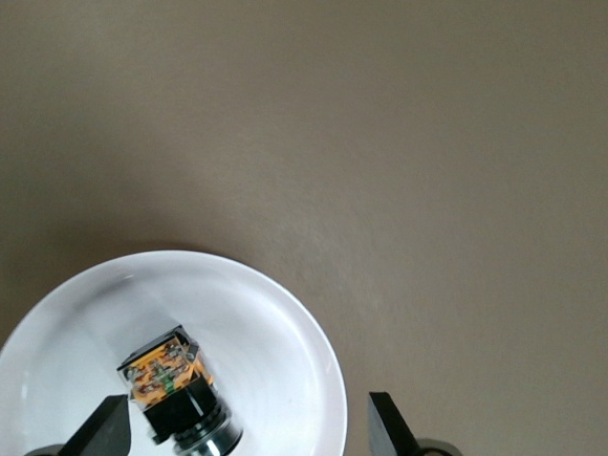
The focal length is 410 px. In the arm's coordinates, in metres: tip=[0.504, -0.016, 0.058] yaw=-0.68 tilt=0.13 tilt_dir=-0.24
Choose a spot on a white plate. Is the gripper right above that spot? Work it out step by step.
White plate: pixel (268, 353)
Where the gripper would land: (241, 354)
Error right in the picture ≈ 0.015 m
Error up in the picture ≈ 0.001 m
Picture right, in the arm's axes = (cos(yaw), sin(yaw)) = (cos(-0.68), sin(-0.68)) = (0.778, -0.629)
Picture up, in the arm's axes = (-sin(yaw), cos(yaw)) = (0.629, 0.778)
Move = error right × picture right + error up × picture up = 0.015 × (0.778, -0.629) + 0.001 × (0.629, 0.778) = (0.012, -0.009) m
Target = tip + move = (0.504, -0.016) + (0.012, -0.009) = (0.516, -0.025) m
Length of the move = √(0.012² + (-0.009)²) = 0.015 m
Lined up (within 0.02 m)? 0.015 < 0.02, so yes
